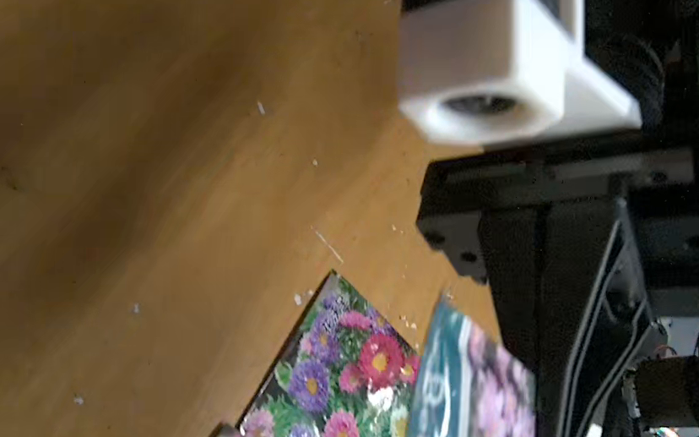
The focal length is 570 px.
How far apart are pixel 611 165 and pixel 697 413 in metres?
0.393

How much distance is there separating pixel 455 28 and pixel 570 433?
13.1 centimetres

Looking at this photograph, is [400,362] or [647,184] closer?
[647,184]

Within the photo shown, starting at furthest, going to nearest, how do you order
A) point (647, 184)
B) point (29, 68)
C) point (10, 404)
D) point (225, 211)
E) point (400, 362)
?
point (400, 362)
point (225, 211)
point (29, 68)
point (10, 404)
point (647, 184)

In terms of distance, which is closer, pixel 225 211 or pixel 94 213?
pixel 94 213

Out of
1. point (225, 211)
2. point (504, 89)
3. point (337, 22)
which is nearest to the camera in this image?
point (504, 89)

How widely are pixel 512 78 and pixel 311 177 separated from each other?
0.256 metres

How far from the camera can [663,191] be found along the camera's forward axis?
0.181m

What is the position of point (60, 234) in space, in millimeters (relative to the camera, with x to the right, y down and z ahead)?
(-133, 8, 275)

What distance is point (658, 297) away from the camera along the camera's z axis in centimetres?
19.9

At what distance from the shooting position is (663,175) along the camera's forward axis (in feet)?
0.591

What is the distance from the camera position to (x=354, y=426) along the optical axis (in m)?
0.343

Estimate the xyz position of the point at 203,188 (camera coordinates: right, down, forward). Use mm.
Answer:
(-79, -14, 324)

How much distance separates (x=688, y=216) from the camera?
6.85 inches

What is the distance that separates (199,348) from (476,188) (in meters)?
0.174

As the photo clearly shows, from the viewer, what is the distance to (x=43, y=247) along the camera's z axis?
26.9 centimetres

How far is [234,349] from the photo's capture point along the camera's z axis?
0.311 metres

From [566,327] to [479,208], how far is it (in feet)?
0.165

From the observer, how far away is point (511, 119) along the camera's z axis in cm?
13.9

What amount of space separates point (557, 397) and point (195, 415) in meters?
0.190

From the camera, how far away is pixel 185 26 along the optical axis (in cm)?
34.4

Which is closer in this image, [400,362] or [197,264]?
[197,264]

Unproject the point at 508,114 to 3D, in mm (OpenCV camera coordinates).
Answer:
(39, -23, 137)
